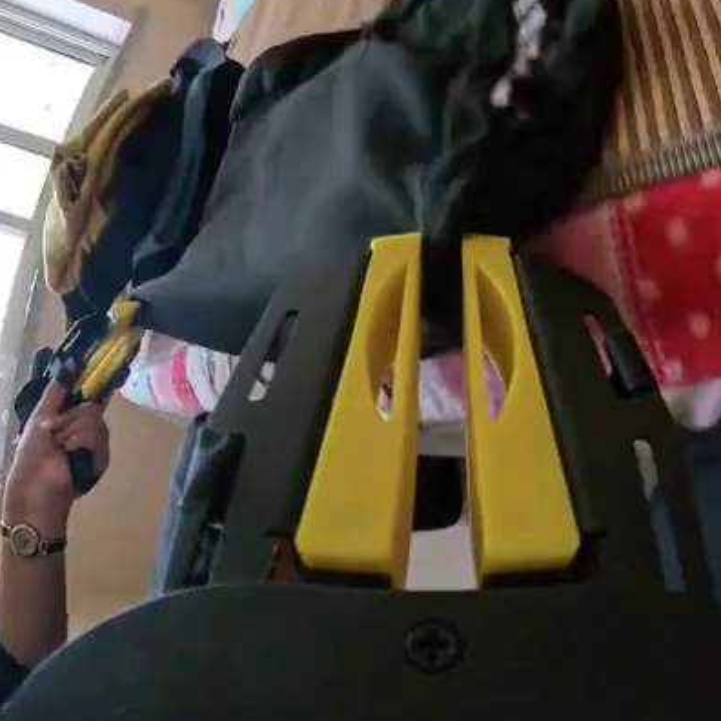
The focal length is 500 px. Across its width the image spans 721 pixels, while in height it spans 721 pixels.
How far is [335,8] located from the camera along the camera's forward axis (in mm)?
530

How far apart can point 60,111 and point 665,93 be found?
2.38 m

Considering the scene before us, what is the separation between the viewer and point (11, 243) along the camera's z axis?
5.695 feet

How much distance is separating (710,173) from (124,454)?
198.5 cm

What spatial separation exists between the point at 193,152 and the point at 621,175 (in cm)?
72.6

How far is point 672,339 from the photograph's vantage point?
0.17 meters

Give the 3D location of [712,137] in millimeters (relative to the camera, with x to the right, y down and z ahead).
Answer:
(126, -75, 141)

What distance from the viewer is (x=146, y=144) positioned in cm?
73.4

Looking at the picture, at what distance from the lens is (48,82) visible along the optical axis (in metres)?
1.78

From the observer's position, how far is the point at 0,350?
167.2cm

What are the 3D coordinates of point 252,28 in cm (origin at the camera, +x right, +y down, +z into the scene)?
(-26.1, -70.7, 94.4)

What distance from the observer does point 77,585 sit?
169.0 centimetres

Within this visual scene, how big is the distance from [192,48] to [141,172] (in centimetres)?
67.1

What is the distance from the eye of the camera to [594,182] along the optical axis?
185mm

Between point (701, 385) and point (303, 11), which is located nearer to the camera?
point (701, 385)

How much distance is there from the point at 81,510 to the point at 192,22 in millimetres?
2005

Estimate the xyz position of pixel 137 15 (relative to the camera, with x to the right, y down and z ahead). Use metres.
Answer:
(-1.006, -1.384, 1.723)

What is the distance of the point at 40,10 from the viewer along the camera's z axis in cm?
163.7

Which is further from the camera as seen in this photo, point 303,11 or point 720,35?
point 303,11

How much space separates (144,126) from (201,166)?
0.415ft
